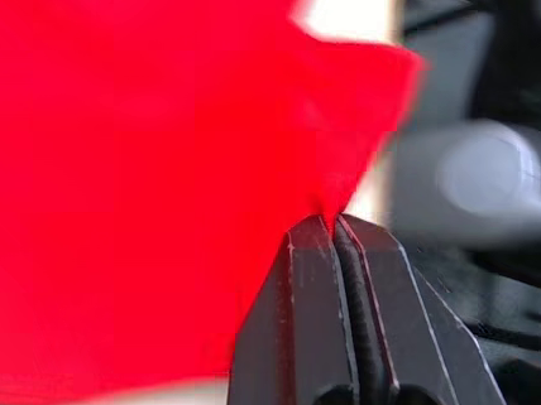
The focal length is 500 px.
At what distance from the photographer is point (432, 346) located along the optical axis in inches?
2.42

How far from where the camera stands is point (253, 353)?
0.063m

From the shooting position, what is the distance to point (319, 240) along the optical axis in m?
0.078

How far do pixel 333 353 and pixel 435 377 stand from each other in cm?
1.2

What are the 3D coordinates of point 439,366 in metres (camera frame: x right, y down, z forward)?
(0.020, 0.020, 0.059)

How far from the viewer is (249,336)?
0.065m

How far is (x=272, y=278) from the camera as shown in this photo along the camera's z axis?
0.073m

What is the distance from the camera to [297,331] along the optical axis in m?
0.063

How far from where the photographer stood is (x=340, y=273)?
7.2 cm

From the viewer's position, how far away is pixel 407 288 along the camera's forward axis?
0.068 metres

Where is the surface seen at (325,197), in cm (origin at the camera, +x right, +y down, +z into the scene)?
(1.1, -0.1, 10.2)

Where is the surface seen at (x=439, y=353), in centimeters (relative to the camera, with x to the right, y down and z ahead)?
(2.1, 1.9, 6.1)

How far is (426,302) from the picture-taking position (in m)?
0.067
